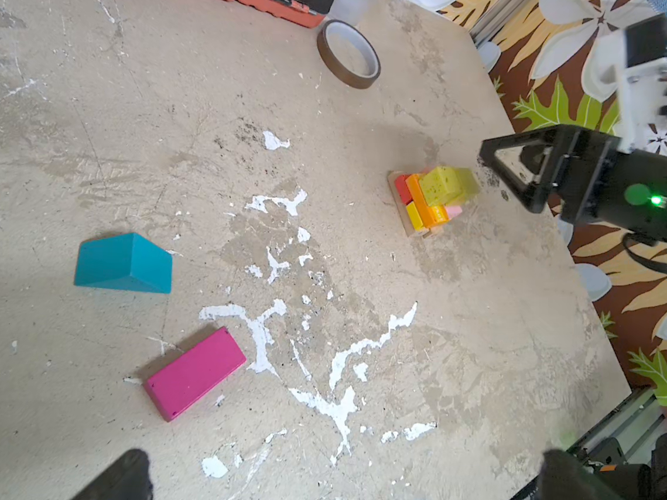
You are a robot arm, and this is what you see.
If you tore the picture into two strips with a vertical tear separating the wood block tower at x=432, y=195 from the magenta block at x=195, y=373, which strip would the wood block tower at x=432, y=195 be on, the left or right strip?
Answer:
Right
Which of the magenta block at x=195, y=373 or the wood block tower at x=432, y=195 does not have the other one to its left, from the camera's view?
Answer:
The magenta block
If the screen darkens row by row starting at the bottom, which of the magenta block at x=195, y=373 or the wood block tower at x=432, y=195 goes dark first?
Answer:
The magenta block
